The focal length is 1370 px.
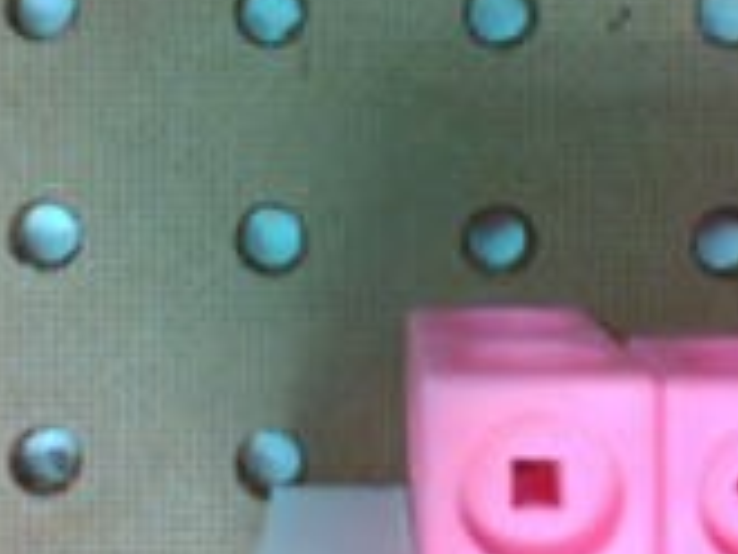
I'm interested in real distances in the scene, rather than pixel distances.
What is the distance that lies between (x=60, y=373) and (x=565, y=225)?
0.056 meters

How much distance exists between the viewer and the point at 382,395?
0.147 meters

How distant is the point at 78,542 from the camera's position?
150mm

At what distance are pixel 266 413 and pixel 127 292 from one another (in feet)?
0.064

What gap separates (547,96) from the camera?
14.2 centimetres

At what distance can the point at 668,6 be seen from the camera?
0.141 metres

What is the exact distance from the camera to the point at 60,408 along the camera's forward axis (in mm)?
148

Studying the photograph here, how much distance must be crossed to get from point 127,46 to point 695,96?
6.0 cm

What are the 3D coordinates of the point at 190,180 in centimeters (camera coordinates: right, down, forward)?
(-1.9, -1.0, 14.4)

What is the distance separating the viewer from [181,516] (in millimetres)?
149

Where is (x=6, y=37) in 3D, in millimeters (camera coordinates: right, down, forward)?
(-38, -25, 143)

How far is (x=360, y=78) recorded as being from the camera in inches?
5.62

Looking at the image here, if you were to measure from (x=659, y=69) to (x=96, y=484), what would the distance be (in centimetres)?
7.4

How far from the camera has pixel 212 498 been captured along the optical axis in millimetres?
149

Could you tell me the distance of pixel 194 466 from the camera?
0.149 m

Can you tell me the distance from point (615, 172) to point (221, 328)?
45mm

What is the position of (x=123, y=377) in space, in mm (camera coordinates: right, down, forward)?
(-26, 11, 147)

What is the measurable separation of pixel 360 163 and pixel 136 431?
3.7 centimetres
